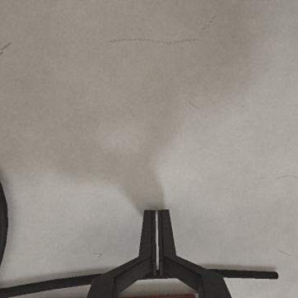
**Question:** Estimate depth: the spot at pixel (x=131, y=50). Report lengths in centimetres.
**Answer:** 10.3 cm.

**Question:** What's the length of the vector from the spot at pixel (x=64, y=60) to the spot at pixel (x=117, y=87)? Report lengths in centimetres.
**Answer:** 2.2 cm.

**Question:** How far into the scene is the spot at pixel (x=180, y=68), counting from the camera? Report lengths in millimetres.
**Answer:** 110 mm.

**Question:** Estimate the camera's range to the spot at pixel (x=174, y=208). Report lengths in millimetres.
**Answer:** 150 mm.

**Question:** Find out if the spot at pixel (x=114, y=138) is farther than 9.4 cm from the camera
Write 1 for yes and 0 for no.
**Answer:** 1

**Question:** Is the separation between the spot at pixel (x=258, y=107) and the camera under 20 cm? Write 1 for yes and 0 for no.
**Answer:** 1

